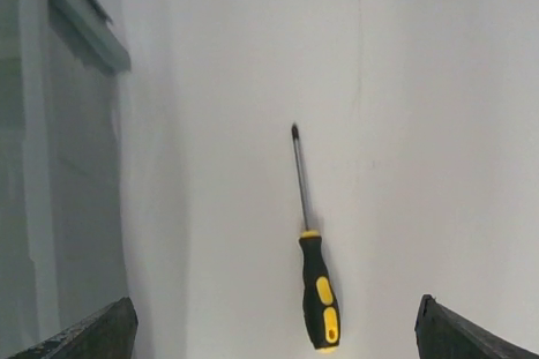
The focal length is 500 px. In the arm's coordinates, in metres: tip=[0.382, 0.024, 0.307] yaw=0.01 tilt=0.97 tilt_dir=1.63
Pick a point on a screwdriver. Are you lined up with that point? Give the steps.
Screwdriver: at (315, 270)
Spot straight below the gripper: (298, 298)
Offset right in the picture ≈ 0.015 m
Offset up in the picture ≈ 0.023 m
Picture right, in the arm's axes = (cos(yaw), sin(yaw)) = (cos(0.01), sin(0.01)) = (1.000, 0.010)
Picture up, in the arm's axes = (-sin(yaw), cos(yaw)) = (-0.010, 1.000)
Move = offset right × picture right + offset up × picture up = 0.015 × (1.000, 0.010) + 0.023 × (-0.010, 1.000) = (0.015, 0.023) m
Goal = tip + move = (0.382, 0.024) + (0.015, 0.023) = (0.397, 0.047) m
Distance to move = √(0.015² + 0.023²) = 0.027 m
Lined up (within 0.02 m)? 0.027 ≥ 0.02, so no
